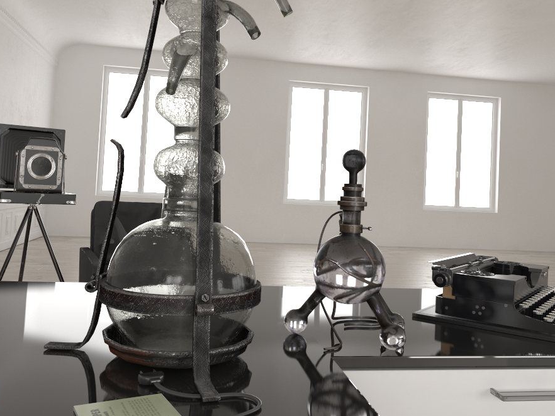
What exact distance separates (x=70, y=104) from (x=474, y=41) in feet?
25.3

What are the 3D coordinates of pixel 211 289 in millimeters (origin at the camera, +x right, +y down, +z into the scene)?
(-81, 99, 696)

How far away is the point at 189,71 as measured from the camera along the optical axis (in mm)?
767

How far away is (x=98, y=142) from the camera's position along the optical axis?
11.1 meters

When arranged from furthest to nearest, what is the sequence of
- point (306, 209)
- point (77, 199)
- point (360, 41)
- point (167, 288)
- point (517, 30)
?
point (306, 209), point (77, 199), point (360, 41), point (517, 30), point (167, 288)

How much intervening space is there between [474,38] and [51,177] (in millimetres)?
7584

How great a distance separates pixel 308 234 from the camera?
11860 millimetres

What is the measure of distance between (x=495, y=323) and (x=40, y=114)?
10.3 metres

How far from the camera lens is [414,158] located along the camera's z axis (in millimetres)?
12162

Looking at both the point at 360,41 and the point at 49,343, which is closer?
the point at 49,343

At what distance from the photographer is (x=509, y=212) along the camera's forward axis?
41.2 feet

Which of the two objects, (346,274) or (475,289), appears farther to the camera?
(475,289)

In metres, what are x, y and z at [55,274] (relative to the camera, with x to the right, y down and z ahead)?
(-2.61, 0.77, 6.66)

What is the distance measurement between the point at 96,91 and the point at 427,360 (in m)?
11.2

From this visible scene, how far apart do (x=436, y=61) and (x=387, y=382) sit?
1093cm

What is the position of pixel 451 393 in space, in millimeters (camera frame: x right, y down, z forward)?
(262, 278, 859)

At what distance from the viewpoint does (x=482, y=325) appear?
1.04m

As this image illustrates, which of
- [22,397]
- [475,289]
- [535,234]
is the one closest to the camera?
[22,397]

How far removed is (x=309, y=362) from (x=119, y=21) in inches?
373

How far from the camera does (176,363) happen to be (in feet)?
2.33

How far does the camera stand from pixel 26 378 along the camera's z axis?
2.25ft

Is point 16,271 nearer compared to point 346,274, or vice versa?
point 346,274

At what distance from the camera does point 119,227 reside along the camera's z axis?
4.44 m
